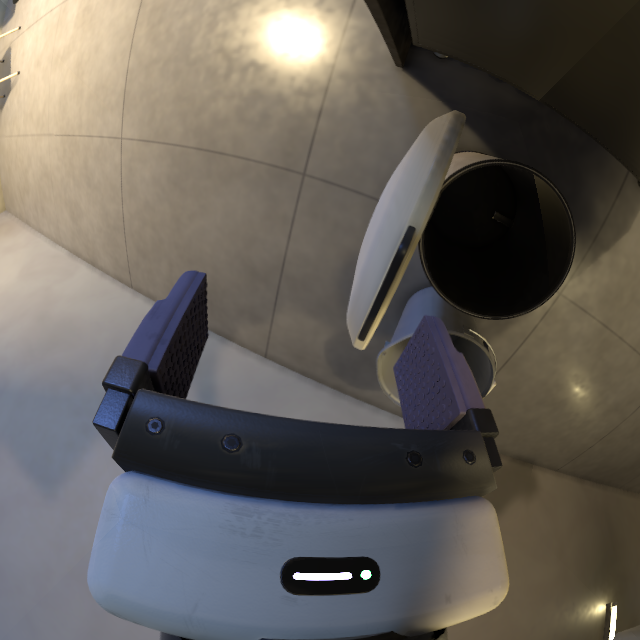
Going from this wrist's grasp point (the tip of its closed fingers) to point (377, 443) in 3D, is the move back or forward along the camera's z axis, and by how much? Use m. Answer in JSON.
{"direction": "back", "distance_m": 0.066}

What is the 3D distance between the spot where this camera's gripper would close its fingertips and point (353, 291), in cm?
9.1

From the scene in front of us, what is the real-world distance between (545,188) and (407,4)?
32.5cm

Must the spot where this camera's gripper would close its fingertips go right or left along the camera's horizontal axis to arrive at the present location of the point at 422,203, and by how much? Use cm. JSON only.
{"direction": "right", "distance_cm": 6.1}

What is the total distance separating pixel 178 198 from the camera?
88.9 centimetres

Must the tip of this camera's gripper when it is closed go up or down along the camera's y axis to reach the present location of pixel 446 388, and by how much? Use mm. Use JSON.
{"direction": "down", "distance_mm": 22}

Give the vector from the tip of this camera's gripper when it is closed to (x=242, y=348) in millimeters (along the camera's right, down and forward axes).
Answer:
(-323, 117, 1074)

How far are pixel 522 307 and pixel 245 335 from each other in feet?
3.26

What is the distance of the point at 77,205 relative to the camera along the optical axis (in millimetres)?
1094

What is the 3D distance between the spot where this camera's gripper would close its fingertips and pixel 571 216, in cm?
41.0

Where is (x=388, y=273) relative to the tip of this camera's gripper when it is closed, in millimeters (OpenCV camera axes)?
(39, -27, 16)

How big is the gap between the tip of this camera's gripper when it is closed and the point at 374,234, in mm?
87

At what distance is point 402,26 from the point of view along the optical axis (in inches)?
12.36

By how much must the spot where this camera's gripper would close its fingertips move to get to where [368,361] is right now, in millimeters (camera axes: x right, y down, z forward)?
(175, 144, 890)

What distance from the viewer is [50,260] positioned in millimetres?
1248

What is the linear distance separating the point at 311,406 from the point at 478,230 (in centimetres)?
82.7

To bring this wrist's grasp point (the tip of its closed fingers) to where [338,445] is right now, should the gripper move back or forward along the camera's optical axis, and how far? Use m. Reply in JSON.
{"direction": "back", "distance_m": 0.068}

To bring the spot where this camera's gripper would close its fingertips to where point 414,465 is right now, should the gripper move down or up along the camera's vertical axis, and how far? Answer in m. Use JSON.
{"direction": "down", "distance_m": 0.032}

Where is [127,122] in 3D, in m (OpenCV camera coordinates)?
(-0.723, -0.742, 0.756)

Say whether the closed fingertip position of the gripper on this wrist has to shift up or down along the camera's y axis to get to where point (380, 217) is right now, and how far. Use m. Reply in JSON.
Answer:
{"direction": "up", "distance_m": 0.070}
